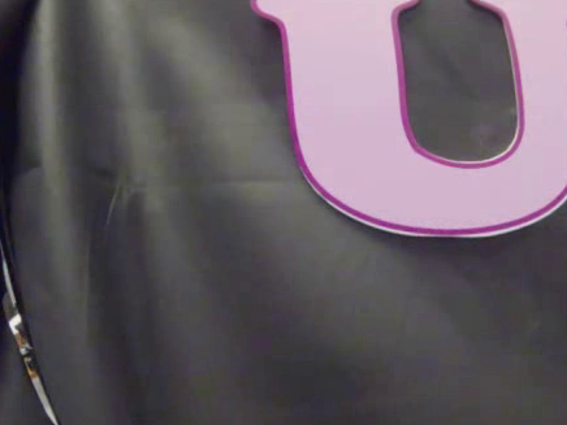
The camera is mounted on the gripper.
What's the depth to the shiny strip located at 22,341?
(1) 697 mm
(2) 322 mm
(2) 322 mm
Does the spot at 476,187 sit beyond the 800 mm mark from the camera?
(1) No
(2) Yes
(1) No
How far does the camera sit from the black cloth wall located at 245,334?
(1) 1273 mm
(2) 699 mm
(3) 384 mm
(3) 384 mm
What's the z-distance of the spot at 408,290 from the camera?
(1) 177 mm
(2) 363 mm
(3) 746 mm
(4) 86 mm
(2) 363 mm
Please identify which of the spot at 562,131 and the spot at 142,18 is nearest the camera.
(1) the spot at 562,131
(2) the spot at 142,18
(1) the spot at 562,131
